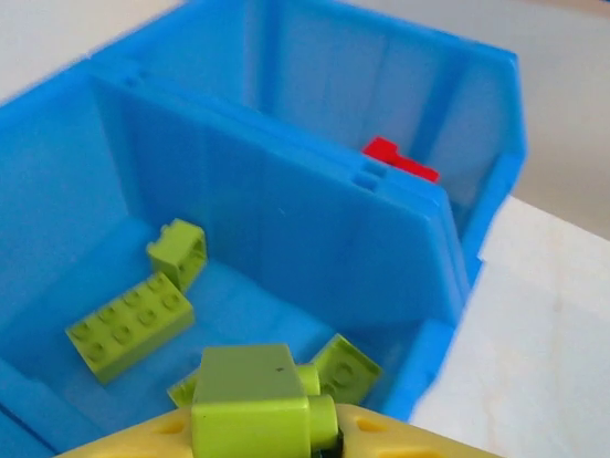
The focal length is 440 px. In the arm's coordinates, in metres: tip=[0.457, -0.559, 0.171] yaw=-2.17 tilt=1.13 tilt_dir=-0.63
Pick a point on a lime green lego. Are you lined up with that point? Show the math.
Lime green lego: pixel (246, 437)
Where the gripper would land, going straight down: (270, 426)
Offset right in the image ≈ -0.006 m
Offset up in the image ≈ -0.009 m
Image right, in the arm's axes = (cos(yaw), sin(yaw)) = (cos(-2.17), sin(-2.17)) = (-0.564, -0.826)
Image up, in the arm's axes = (-sin(yaw), cos(yaw)) = (0.826, -0.564)
Move = offset right × image right + offset up × image up = -0.006 × (-0.564, -0.826) + (-0.009) × (0.826, -0.564) = (-0.004, 0.010) m
Goal = tip + move = (0.457, -0.559) + (-0.004, 0.010) = (0.453, -0.549) m
Length of the move = √((-0.004)² + 0.010²) = 0.011 m
Lined up (within 0.02 m)? 0.011 < 0.02, so yes
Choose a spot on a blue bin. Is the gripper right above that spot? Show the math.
Blue bin: pixel (274, 188)
Where the gripper would land, going straight down: (270, 426)
Offset right in the image ≈ 0.005 m
Offset up in the image ≈ 0.132 m
Image right, in the arm's axes = (cos(yaw), sin(yaw)) = (cos(-2.17), sin(-2.17)) = (-0.564, -0.826)
Image up, in the arm's axes = (-sin(yaw), cos(yaw)) = (0.826, -0.564)
Move = offset right × image right + offset up × image up = 0.005 × (-0.564, -0.826) + 0.132 × (0.826, -0.564) = (0.106, -0.079) m
Goal = tip + move = (0.457, -0.559) + (0.106, -0.079) = (0.563, -0.638) m
Length of the move = √(0.106² + (-0.079)²) = 0.132 m
Lined up (within 0.02 m)? 0.132 ≥ 0.02, so no
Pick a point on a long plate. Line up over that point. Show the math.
Long plate: pixel (130, 324)
Where the gripper would land, going straight down: (270, 426)
Offset right in the image ≈ -0.071 m
Offset up in the image ≈ 0.095 m
Image right, in the arm's axes = (cos(yaw), sin(yaw)) = (cos(-2.17), sin(-2.17)) = (-0.564, -0.826)
Image up, in the arm's axes = (-sin(yaw), cos(yaw)) = (0.826, -0.564)
Move = offset right × image right + offset up × image up = -0.071 × (-0.564, -0.826) + 0.095 × (0.826, -0.564) = (0.119, 0.005) m
Goal = tip + move = (0.457, -0.559) + (0.119, 0.005) = (0.576, -0.554) m
Length of the move = √(0.119² + 0.005²) = 0.119 m
Lined up already (within 0.02 m)? 0.119 ≥ 0.02, so no
